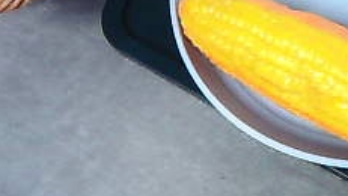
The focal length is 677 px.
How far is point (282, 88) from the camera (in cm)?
31.3
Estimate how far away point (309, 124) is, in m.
0.328
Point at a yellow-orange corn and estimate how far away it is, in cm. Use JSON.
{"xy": [315, 66], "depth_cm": 30.1}
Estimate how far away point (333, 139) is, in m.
0.320
